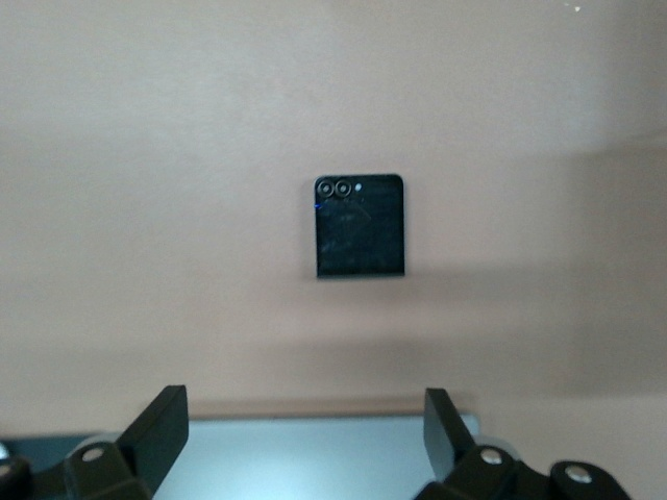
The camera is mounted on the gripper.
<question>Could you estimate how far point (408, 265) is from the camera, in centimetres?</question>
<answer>33.9 cm or so.</answer>
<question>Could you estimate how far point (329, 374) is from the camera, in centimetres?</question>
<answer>35.2 cm or so.</answer>
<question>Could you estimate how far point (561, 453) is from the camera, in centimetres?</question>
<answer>36.5 cm or so.</answer>
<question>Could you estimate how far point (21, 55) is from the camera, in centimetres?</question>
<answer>31.2 cm or so.</answer>
